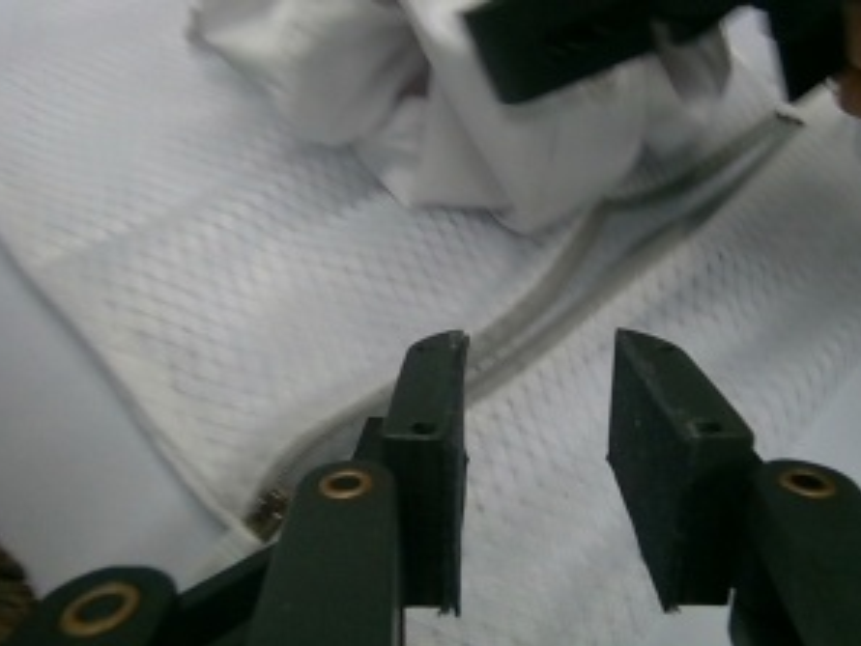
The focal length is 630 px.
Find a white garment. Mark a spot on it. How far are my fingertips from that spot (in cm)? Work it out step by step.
Where the fingertips would meet: pixel (529, 389), depth ≈ 11.4 cm
White garment: pixel (366, 65), depth ≈ 19.7 cm
Forward = object depth - fingertip depth = 19.7 - 11.4 = 8.3 cm
Right of the fingertips ≈ -4.4 cm
Down from the fingertips ≈ -9.6 cm
Total distance = sqrt(forward^2 + right^2 + down^2) = sqrt(8.3^2 + (-4.4)^2 + (-9.6)^2) = 13.4 cm
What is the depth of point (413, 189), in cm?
21.1
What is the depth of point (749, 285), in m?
0.200
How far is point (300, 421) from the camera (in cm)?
16.2
